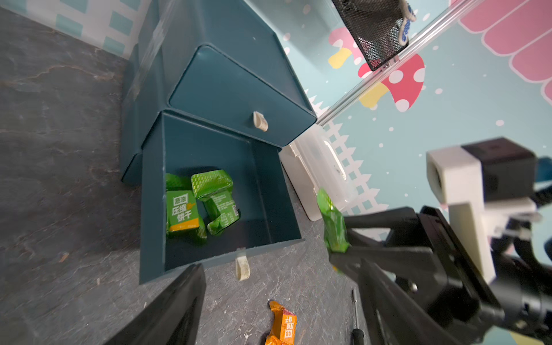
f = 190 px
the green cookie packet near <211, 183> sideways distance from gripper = left by 3.4 in
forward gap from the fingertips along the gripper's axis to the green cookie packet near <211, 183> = 6.0 in
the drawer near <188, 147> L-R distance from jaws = left by 4.9 in
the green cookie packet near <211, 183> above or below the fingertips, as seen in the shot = above
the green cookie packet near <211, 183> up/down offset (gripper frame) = down by 1.7 in
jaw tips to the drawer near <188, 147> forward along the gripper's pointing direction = 7.4 in
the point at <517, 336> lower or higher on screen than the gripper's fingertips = lower
